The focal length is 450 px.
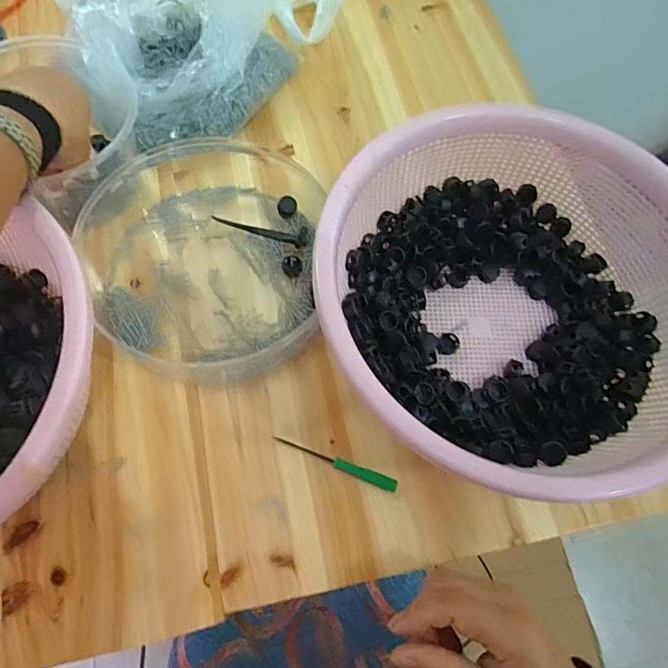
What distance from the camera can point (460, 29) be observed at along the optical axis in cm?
54.7

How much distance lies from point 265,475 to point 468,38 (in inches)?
21.00

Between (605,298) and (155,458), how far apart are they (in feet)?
1.237

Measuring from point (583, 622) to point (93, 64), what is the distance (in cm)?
127.8

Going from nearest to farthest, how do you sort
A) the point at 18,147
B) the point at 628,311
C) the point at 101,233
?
the point at 18,147 < the point at 628,311 < the point at 101,233

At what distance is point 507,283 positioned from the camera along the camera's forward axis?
40.3cm

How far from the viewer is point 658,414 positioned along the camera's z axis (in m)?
0.302

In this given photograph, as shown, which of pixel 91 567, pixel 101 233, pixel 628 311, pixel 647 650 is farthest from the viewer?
pixel 647 650

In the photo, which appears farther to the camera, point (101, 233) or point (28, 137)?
point (101, 233)

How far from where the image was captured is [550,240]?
40.5 centimetres

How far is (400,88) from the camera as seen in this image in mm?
500

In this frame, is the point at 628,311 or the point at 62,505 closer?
the point at 62,505

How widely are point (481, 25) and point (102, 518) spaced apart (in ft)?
2.117

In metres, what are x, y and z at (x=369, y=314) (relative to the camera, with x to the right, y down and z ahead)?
(0.027, -0.014, 0.355)

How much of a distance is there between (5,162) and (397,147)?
0.798ft

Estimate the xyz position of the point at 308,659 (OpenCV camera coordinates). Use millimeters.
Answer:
(-30, 375, 509)

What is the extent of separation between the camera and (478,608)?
255 mm

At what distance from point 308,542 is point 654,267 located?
333 mm

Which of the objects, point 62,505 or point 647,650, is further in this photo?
point 647,650

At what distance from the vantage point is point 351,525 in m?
0.323

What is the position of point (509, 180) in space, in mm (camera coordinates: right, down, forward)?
(151, -132, 399)

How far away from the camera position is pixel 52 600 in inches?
11.67

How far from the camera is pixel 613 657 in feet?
3.109
